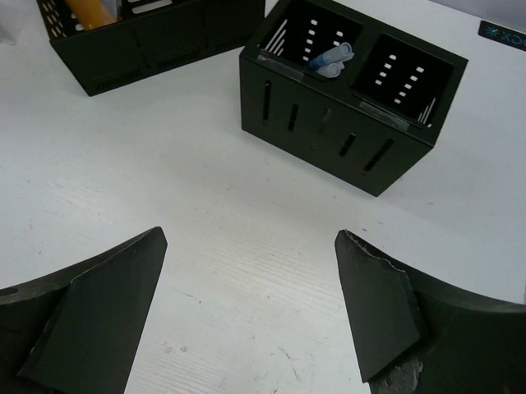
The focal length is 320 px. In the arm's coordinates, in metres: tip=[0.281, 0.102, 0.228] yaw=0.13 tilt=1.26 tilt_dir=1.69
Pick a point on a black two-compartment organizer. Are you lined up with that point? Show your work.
Black two-compartment organizer: pixel (362, 125)
Going straight down, the gripper lands at: (249, 288)
Error right in the image ≈ 0.099 m
Error up in the image ≈ 0.130 m
Image right, in the arm's axes = (cos(yaw), sin(yaw)) = (cos(0.13), sin(0.13)) = (0.992, 0.130)
Image up, in the arm's axes = (-sin(yaw), cos(yaw)) = (-0.130, 0.992)
Move = error right × image right + error up × image up = 0.099 × (0.992, 0.130) + 0.130 × (-0.130, 0.992) = (0.081, 0.142) m
Target = tip + move = (0.281, 0.102) + (0.081, 0.142) = (0.362, 0.244) m
Length of the move = √(0.081² + 0.142²) = 0.163 m
Lined up (within 0.02 m)? 0.163 ≥ 0.02, so no
